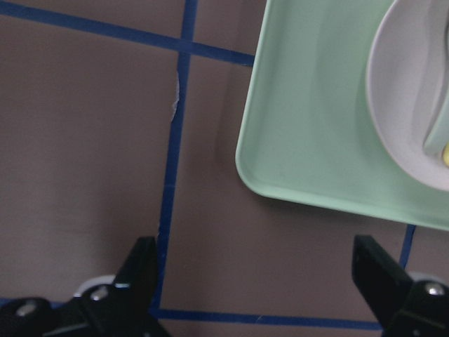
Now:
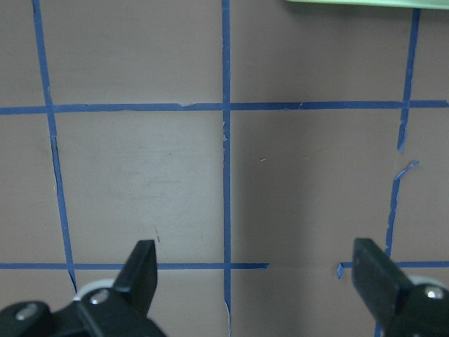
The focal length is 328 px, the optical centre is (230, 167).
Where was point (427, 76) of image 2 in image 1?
hidden
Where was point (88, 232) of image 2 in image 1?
out of view
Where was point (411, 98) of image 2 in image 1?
hidden
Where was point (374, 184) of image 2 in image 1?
out of view
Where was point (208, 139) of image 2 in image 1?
out of view
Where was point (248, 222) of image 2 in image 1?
out of view
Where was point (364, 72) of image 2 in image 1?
[342, 288]
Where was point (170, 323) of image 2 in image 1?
out of view
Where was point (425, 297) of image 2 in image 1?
on the gripper
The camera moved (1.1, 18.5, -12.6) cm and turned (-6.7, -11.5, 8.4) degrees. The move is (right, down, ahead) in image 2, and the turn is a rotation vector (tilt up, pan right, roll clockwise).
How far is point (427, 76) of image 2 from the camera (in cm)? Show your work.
Match in image 1: hidden, so can't triangulate
Depth by eye ~ 43.0 cm
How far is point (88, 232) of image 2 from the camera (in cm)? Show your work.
Match in image 1: out of view, so can't triangulate
Depth by eye ~ 48.5 cm
